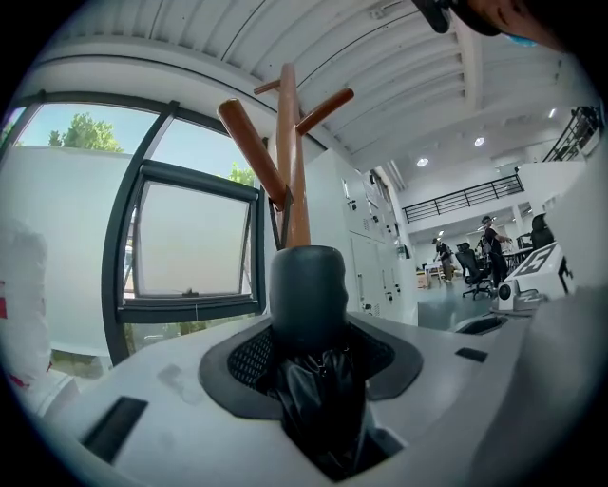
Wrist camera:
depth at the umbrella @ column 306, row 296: 0.08 m
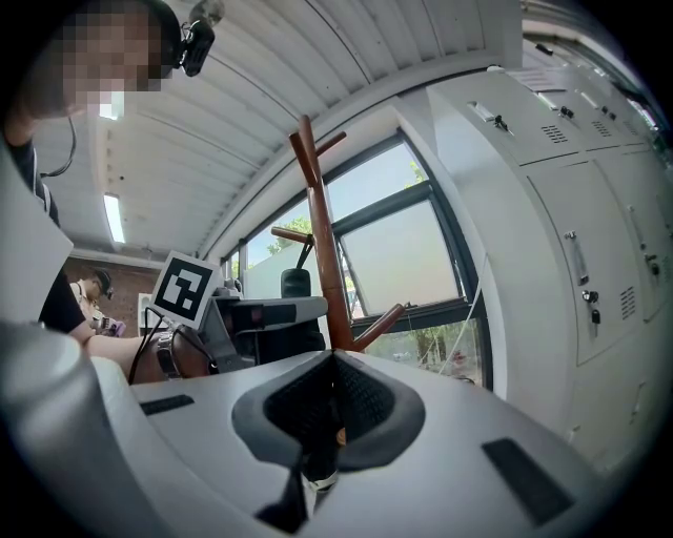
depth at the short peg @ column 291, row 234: 0.26 m
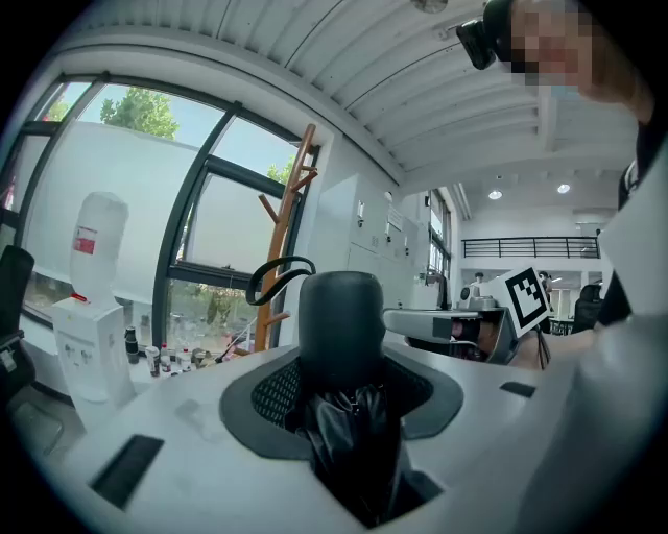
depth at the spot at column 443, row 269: 4.78 m
